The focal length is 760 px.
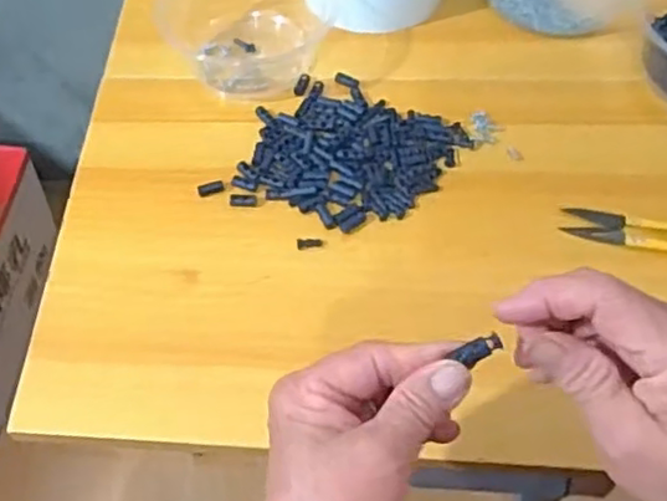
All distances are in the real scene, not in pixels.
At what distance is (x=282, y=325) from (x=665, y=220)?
0.810 feet

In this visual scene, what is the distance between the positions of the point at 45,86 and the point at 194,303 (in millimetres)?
636

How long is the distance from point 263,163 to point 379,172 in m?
0.079

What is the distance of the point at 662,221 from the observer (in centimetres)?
51.0

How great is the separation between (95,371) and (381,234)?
19.9 cm

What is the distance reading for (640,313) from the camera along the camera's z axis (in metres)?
0.296

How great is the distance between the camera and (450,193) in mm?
523

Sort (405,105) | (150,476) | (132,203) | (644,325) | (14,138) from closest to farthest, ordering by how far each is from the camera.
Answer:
1. (644,325)
2. (132,203)
3. (405,105)
4. (150,476)
5. (14,138)

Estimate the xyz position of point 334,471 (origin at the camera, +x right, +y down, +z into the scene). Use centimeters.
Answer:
(-0.1, 7.9, 28.5)

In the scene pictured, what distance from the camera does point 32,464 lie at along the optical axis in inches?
34.60

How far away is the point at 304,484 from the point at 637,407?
123mm

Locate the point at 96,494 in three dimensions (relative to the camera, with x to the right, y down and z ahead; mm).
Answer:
(-281, 286, 890)

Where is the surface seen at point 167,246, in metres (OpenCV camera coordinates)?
(-0.109, -0.002, 0.489)

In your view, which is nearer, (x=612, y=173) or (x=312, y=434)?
(x=312, y=434)

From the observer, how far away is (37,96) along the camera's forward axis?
0.985 m

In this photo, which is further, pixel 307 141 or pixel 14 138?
pixel 14 138

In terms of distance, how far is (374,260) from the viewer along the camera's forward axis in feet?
1.605

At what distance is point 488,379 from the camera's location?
1.444 feet

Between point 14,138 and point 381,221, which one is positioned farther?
point 14,138

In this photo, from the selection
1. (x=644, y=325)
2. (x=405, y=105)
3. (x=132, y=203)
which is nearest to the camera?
(x=644, y=325)

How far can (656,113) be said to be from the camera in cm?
56.7

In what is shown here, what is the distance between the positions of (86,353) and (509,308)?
25.5 cm

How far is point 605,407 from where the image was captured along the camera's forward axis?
302 millimetres
